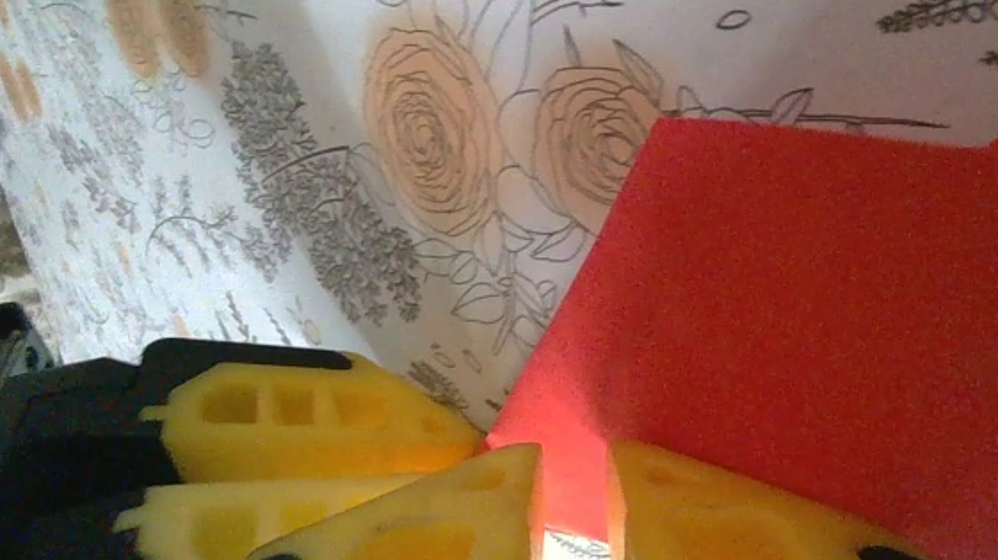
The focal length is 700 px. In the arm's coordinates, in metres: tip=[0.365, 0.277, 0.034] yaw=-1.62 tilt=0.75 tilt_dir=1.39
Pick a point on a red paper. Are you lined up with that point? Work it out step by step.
Red paper: at (872, 326)
Going straight down, the gripper lands at: (592, 461)
Offset right in the image ~ 0.033 m
Offset up in the image ~ 0.033 m
Image right, in the arm's axes = (cos(yaw), sin(yaw)) = (cos(-1.62), sin(-1.62)) = (-0.049, -0.999)
Image up, in the arm's axes = (-sin(yaw), cos(yaw)) = (0.999, -0.049)
Move = offset right * image right + offset up * image up = 0.033 * (-0.049, -0.999) + 0.033 * (0.999, -0.049) = (0.031, -0.035) m
New position = tip + move = (0.365, 0.277) + (0.031, -0.035) = (0.396, 0.242) m
Length of the move = sqrt(0.031**2 + (-0.035)**2) = 0.047 m
Lined up (within 0.02 m)? 0.047 >= 0.02, so no
